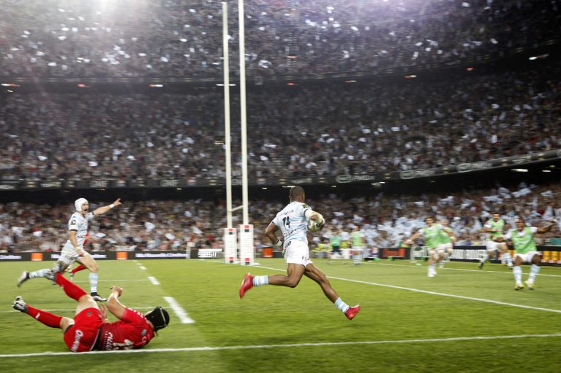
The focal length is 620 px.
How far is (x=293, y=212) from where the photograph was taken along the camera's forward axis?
367 inches

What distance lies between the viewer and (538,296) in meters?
13.6

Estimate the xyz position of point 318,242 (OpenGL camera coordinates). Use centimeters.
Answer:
(285, -420, -4650)

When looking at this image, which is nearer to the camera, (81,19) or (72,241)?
(72,241)

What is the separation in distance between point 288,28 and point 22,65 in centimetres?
2287

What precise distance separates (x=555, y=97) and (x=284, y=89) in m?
22.9

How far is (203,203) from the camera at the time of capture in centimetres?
5044

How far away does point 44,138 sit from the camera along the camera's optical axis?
160 feet

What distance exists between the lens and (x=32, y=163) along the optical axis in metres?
47.6

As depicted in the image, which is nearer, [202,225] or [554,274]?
[554,274]

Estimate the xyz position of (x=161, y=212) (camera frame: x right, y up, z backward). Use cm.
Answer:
(-946, -206, -4919)

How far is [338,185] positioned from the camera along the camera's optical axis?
4962 centimetres

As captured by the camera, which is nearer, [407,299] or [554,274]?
[407,299]

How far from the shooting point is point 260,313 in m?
10.7

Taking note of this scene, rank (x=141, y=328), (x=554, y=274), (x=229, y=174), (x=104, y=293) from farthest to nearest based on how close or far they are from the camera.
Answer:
1. (x=229, y=174)
2. (x=554, y=274)
3. (x=104, y=293)
4. (x=141, y=328)

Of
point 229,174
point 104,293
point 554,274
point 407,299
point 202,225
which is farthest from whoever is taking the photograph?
point 202,225

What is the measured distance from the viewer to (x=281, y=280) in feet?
29.8

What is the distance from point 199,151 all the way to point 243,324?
1631 inches

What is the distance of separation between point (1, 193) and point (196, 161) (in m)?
15.3

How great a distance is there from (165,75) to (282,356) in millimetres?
47575

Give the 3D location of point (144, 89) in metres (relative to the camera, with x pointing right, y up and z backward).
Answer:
(-11.70, 8.39, -53.28)

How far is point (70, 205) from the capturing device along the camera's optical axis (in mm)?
49375

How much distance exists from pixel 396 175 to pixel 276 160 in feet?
31.9
